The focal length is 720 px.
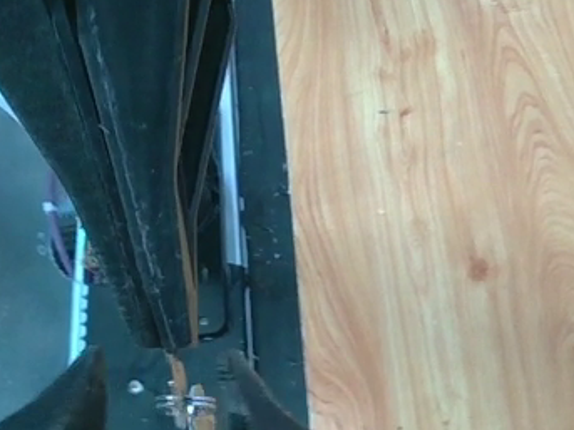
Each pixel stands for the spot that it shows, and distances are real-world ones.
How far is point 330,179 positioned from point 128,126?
0.414 meters

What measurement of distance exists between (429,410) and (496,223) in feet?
0.428

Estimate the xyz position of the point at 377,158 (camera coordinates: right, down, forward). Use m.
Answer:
(0.062, -0.039, 0.527)

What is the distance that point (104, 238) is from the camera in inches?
5.02

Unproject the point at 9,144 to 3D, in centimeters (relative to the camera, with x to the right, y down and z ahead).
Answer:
(-24.0, -6.1, 60.2)

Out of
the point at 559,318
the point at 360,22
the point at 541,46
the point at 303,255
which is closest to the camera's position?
the point at 559,318

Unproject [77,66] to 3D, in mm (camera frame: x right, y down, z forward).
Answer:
(-33, -23, 112)

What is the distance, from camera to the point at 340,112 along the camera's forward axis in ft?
1.806

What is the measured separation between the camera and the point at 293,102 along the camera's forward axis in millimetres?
564

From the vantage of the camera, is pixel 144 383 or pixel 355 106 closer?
pixel 144 383

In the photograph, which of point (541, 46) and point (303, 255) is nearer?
point (303, 255)

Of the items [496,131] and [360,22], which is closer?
[496,131]

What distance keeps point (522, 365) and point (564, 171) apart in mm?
134

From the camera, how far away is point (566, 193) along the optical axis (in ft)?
1.597

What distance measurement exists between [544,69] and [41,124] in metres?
0.477

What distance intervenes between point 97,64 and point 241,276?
40.2 cm

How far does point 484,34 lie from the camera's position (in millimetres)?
556

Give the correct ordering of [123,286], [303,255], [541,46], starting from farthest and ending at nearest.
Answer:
[541,46], [303,255], [123,286]

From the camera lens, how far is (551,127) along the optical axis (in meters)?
0.511

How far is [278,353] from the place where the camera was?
48.0 cm

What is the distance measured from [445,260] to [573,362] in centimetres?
9.6

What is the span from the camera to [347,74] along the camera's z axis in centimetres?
56.5

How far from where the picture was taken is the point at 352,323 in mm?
473
